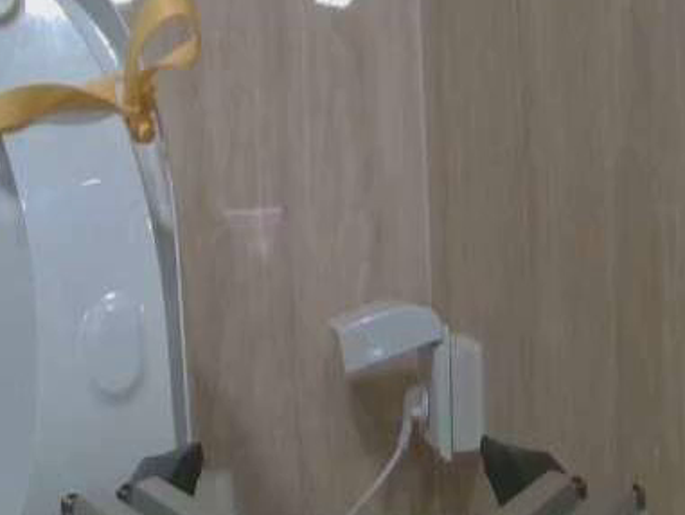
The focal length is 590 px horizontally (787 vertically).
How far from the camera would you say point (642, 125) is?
37.2 centimetres
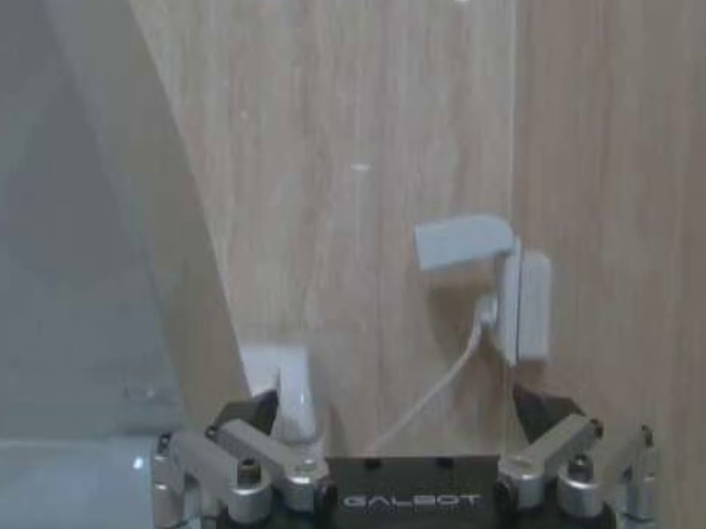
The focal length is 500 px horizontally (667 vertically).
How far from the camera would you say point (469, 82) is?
67.4 centimetres
